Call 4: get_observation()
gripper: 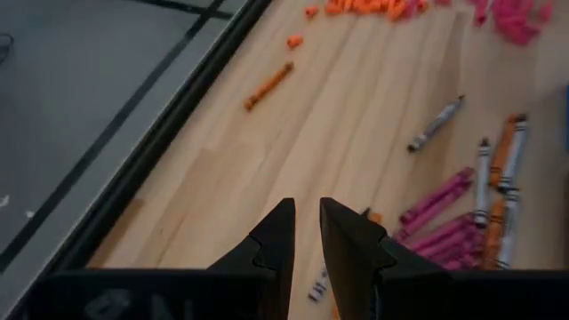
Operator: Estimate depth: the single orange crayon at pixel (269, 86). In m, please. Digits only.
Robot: 0.339
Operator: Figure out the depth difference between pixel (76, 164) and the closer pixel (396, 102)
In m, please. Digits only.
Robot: 1.035
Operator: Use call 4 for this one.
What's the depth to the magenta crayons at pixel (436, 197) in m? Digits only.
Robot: 0.251
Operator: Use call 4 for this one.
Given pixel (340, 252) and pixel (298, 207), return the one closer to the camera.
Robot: pixel (340, 252)
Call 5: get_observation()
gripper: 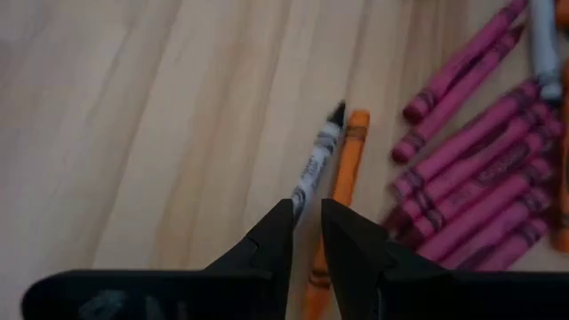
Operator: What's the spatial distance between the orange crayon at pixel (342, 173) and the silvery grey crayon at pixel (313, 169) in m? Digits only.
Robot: 0.012
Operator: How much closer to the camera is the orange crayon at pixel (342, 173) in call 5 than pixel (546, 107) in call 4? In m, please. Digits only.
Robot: 0.168
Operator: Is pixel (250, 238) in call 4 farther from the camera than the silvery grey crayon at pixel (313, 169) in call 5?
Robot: No.
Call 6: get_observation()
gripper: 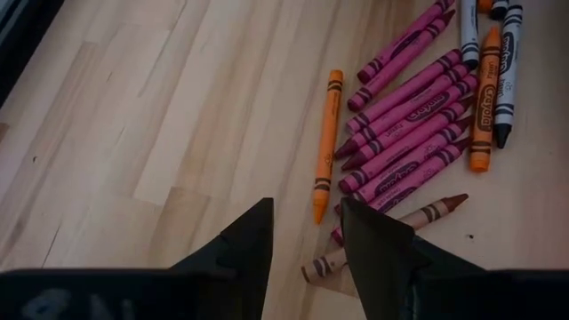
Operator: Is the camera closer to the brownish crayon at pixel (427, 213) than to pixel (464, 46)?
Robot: Yes.
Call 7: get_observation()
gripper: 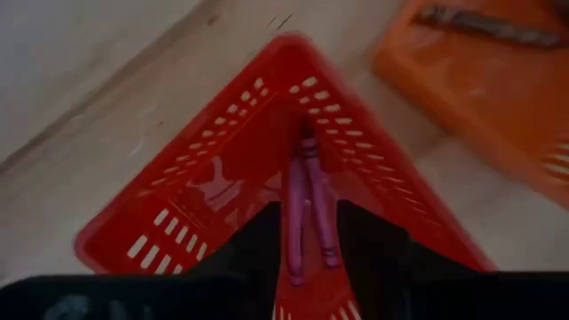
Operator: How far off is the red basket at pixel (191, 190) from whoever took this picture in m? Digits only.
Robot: 0.159
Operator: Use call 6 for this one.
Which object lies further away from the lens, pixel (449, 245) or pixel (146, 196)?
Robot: pixel (146, 196)
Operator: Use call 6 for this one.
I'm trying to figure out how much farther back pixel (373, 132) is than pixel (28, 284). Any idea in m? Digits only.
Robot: 0.126
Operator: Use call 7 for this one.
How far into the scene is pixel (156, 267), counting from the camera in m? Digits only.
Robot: 0.142
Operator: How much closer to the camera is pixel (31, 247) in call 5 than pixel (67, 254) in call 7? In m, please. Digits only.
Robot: 0.043
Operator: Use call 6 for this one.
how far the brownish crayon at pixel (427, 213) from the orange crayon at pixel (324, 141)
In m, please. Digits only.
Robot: 0.064
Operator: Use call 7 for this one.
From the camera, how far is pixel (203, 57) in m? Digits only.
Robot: 0.146
